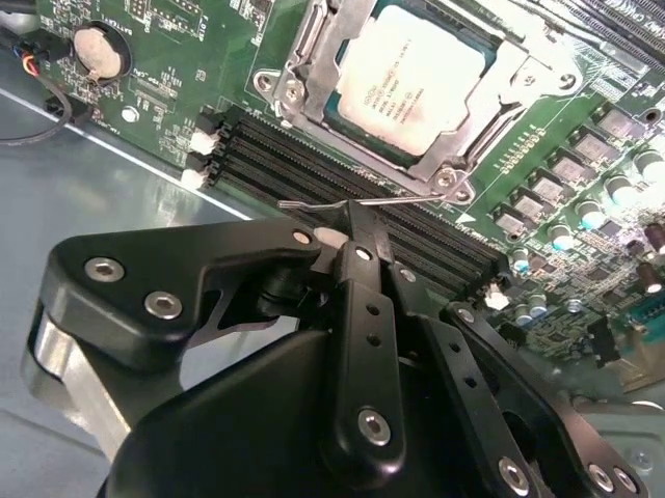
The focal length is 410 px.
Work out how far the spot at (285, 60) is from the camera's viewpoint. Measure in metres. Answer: 0.157 m
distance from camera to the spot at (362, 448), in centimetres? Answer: 6.1 cm
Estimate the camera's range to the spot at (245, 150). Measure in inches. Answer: 7.2 in
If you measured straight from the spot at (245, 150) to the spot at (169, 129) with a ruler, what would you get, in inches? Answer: 1.5 in
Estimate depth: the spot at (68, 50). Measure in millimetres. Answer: 174 mm
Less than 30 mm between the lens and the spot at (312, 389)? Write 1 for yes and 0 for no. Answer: 0
